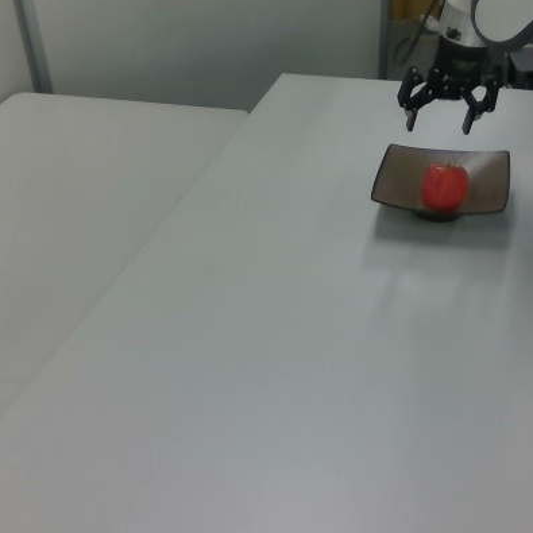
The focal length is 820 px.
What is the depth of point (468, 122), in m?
1.320
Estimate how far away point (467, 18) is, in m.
1.159
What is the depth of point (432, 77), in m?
1.259
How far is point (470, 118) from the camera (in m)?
1.315
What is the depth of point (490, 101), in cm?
128.9
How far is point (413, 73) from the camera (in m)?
1.259
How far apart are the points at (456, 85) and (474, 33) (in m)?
0.109
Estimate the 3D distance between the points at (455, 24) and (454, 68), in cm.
6.8
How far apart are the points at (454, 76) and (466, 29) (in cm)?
7.9
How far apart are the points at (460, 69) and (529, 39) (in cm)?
18.2
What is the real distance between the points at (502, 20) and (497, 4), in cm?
2.1
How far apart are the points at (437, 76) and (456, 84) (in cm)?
3.4
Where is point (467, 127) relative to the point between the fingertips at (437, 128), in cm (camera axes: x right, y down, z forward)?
4.4, 0.1, -1.4
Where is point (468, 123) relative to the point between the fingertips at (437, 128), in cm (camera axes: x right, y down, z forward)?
4.5, -0.5, -2.0
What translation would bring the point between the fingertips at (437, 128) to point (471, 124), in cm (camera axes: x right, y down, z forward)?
4.9, -0.3, -1.9
